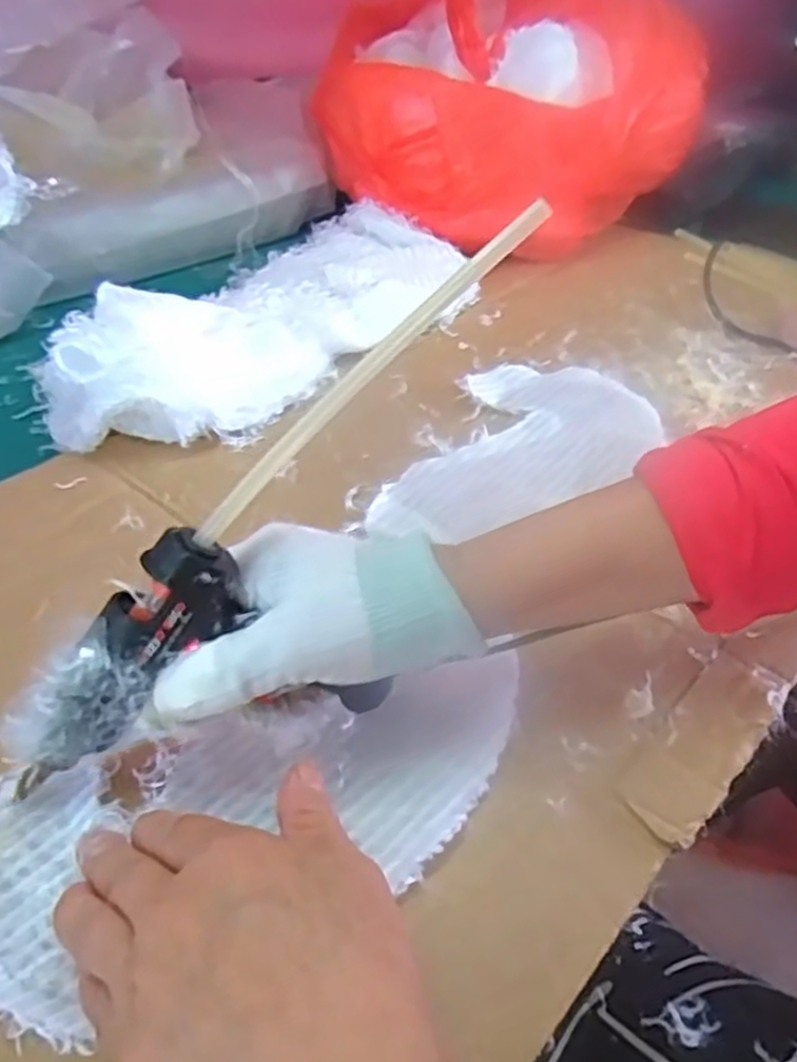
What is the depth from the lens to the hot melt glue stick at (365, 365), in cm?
27.3
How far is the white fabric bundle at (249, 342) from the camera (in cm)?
59.3
